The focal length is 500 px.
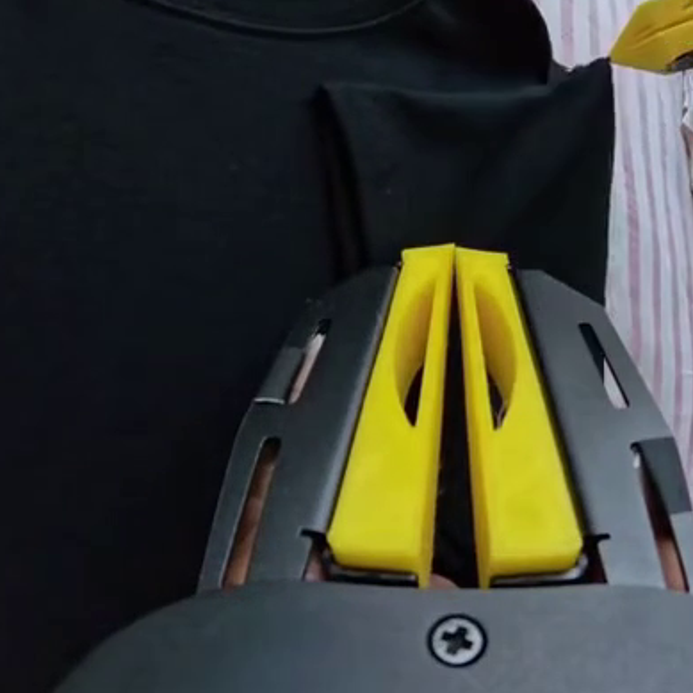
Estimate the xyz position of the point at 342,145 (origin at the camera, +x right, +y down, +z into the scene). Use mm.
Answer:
(-3, -77, 182)

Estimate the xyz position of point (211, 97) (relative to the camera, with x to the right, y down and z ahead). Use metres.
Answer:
(-0.050, -0.083, 0.157)

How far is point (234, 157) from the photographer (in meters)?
0.163

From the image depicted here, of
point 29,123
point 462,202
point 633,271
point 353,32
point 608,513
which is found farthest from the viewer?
point 633,271

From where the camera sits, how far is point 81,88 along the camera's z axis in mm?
135

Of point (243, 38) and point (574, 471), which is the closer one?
point (574, 471)

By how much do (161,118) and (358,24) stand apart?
0.098 meters

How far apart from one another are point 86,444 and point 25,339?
0.035 m

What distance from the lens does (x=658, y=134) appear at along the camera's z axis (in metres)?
0.374

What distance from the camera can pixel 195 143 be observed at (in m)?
0.155

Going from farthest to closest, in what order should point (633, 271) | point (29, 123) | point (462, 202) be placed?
point (633, 271) > point (462, 202) > point (29, 123)

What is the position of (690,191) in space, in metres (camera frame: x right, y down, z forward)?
(0.352, -0.151, 0.415)

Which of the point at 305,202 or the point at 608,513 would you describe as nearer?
the point at 608,513

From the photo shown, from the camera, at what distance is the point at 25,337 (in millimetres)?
133

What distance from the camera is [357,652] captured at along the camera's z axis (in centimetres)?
5.2

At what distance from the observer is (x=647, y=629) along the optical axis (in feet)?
0.155

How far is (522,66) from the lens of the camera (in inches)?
9.44

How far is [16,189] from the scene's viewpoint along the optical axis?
5.10 inches

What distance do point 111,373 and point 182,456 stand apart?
34 mm

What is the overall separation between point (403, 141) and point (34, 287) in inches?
5.95

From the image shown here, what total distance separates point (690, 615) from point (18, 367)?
161 mm

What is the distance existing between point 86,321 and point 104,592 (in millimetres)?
83

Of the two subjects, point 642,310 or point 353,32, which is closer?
point 353,32
